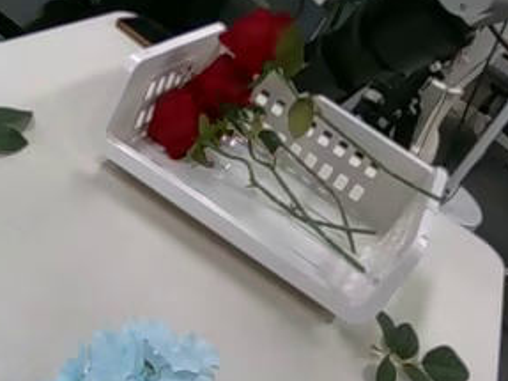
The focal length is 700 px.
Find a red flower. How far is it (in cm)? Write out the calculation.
Position in the image: (176, 119)
Edges: (157, 142), (196, 100)
Apparent size = √((196 - 157)² + (142 - 100)²) = 57 px
Real size ≈ 6.6 cm
Distance from the camera = focal length × real size / apparent size = 700 × 6.6 / 57 = 81.1 cm
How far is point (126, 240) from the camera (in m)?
0.686
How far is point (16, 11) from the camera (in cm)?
224.0
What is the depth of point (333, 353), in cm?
69.6
